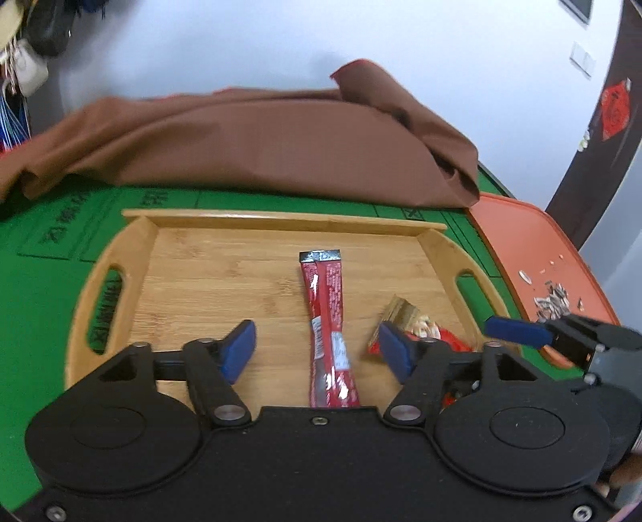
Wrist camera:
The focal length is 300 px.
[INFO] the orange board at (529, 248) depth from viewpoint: 40.9 cm
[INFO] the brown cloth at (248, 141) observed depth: 35.6 cm
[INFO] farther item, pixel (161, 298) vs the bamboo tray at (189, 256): The bamboo tray at (189, 256)
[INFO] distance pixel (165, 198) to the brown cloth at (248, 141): 12.9 cm
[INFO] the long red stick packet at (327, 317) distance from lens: 22.0 cm
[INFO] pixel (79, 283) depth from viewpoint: 22.1 cm
